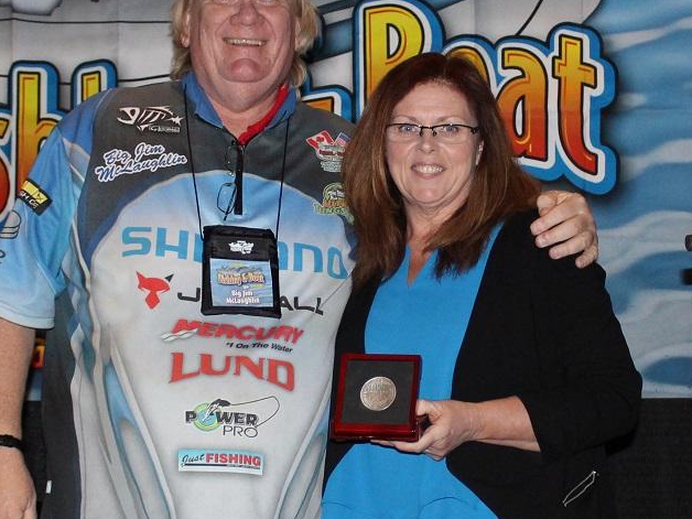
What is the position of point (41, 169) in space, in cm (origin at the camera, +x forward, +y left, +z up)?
(201, 56, 17)

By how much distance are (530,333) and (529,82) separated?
69.5 inches

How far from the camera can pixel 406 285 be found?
6.07 ft

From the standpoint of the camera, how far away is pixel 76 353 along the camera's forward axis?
1.95 meters

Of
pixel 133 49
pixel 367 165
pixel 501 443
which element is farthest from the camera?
pixel 133 49

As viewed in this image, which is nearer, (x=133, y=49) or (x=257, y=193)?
(x=257, y=193)

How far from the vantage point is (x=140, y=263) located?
1930 millimetres

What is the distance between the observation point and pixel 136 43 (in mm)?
3452

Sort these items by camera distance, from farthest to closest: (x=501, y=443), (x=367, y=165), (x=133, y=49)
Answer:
(x=133, y=49) > (x=367, y=165) > (x=501, y=443)

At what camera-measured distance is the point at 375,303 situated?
6.10 feet

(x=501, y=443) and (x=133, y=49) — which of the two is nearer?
(x=501, y=443)

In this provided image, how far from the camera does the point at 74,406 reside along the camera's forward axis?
194cm

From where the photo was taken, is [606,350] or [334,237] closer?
[606,350]

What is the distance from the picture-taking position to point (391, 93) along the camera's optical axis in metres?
1.91

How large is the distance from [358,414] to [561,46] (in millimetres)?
2071

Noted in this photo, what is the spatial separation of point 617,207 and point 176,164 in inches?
67.4

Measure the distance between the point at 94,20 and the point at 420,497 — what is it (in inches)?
89.9

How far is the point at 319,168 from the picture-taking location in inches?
82.9

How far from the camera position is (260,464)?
1.88 meters

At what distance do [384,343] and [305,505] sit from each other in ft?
1.15

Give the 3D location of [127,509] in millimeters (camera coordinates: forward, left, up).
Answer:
(1881, 376, -429)

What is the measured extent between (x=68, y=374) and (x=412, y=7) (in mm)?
1884

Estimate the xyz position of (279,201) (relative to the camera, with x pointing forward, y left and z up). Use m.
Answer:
(2.04, 0.12, 0.11)
